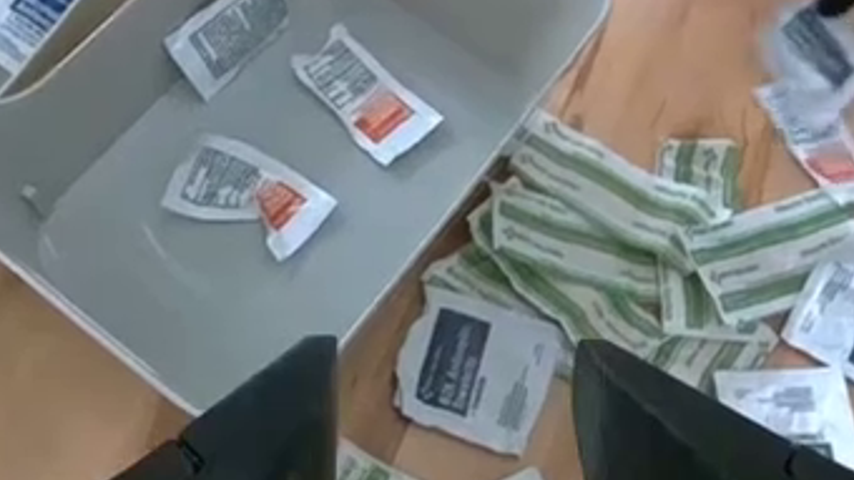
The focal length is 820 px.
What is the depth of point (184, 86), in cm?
32.5
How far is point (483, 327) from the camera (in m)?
0.30
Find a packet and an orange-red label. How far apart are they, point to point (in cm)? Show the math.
Packet: pixel (385, 116), depth ≈ 32.4 cm
Orange-red label: pixel (280, 199), depth ≈ 30.8 cm
Gap in the image plane ≈ 5.2 cm
Depth gap = 32.4 − 30.8 = 1.6 cm
Distance = √(gap in the image plane² + depth gap²) = √(5.2² + 1.6²) = 5.4 cm
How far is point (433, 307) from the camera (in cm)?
30.0
